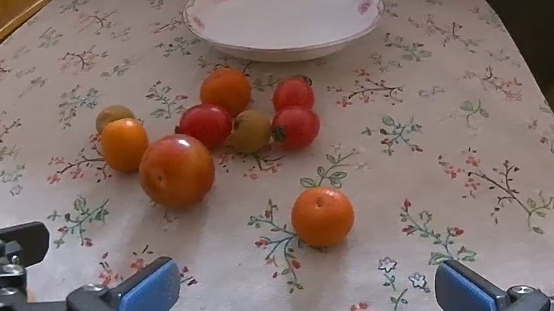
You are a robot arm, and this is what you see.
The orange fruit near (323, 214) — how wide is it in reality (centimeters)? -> 3.2 cm
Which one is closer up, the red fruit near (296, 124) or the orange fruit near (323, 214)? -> the orange fruit
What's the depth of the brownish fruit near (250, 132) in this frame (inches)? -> 9.8 in
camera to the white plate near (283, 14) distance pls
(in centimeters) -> 38.0 cm
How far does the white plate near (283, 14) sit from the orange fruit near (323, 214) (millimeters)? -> 253 mm
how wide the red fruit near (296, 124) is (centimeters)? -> 3.1 cm
